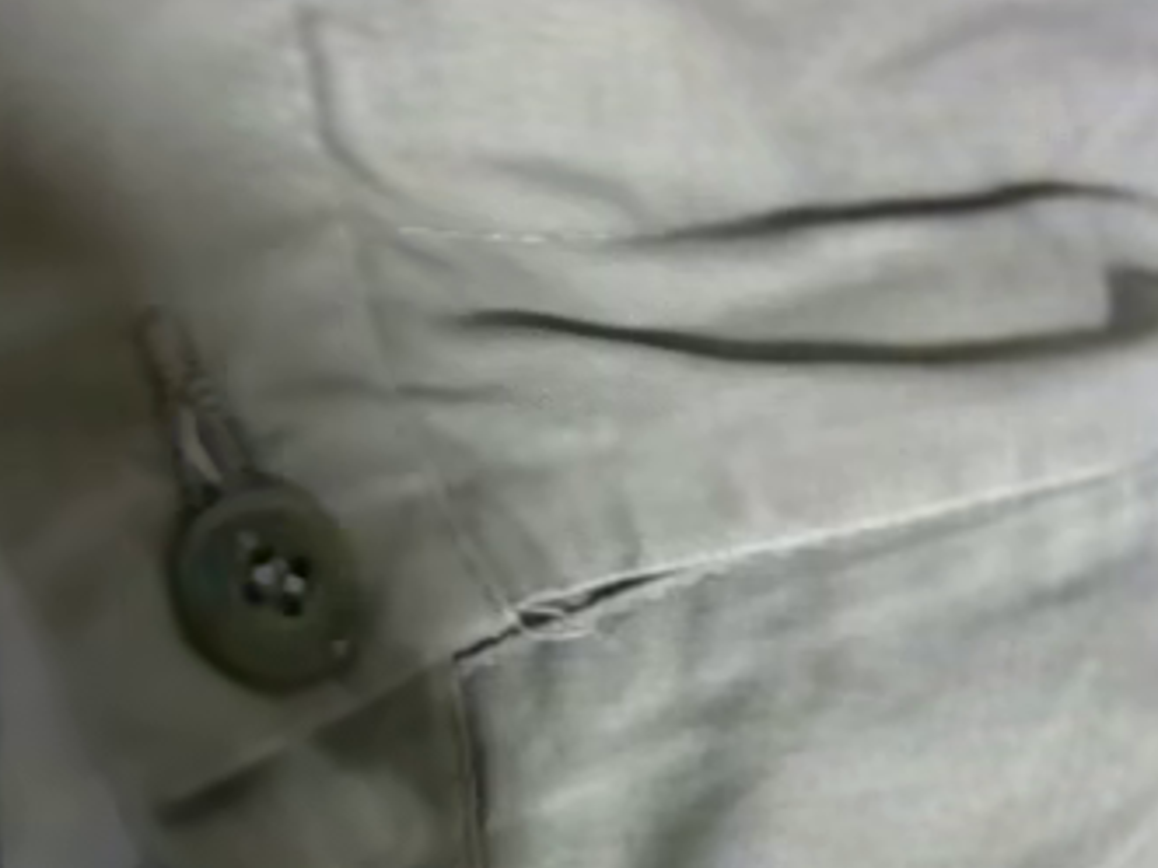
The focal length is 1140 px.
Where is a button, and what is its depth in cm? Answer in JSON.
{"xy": [267, 603], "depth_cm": 9.2}
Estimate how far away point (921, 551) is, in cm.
12.1
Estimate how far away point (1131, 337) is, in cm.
13.2
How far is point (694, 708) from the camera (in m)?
0.110
